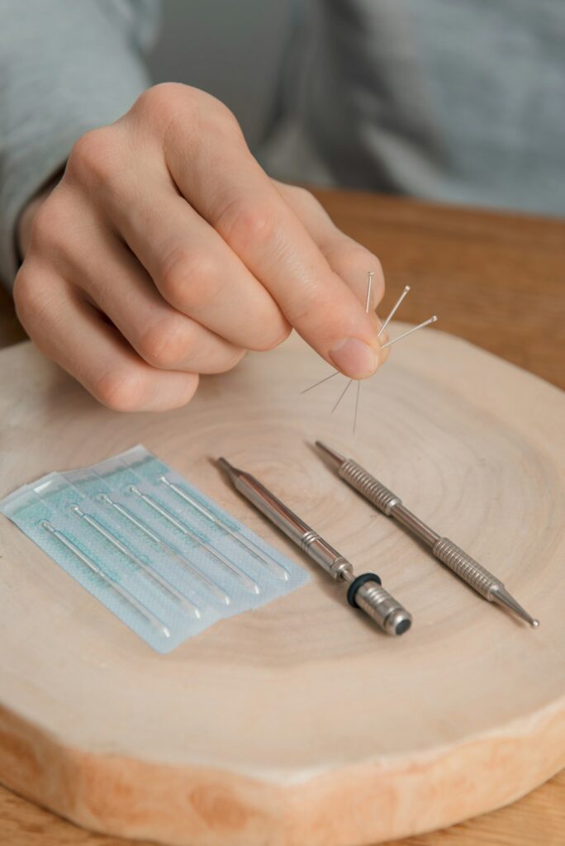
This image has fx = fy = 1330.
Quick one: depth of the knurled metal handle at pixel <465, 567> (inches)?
15.4 inches

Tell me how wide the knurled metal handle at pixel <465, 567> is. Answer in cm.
0.7 centimeters

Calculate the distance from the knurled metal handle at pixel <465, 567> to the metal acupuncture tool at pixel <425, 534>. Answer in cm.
2.1 centimeters

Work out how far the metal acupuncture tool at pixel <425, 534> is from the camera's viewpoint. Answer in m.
0.407 meters

